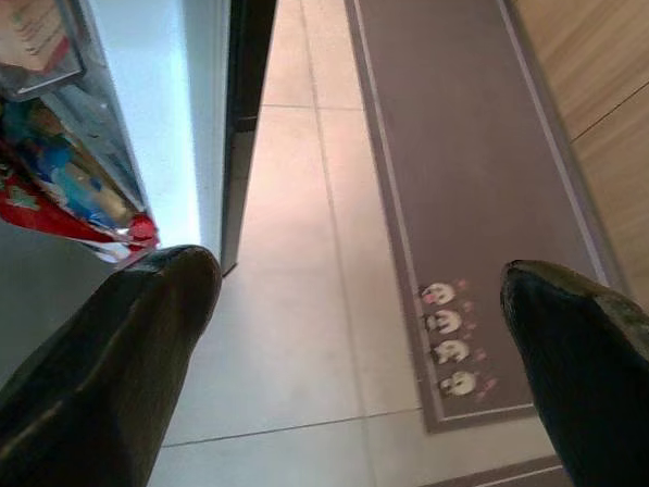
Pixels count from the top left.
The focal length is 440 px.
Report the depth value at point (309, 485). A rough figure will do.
69 cm
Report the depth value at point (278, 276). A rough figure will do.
82 cm
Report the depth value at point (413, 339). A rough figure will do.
83 cm
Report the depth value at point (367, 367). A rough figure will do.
79 cm
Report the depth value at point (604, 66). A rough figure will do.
99 cm
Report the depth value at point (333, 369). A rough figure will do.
78 cm
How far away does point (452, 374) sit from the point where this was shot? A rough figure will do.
83 cm
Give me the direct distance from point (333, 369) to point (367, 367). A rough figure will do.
6 cm
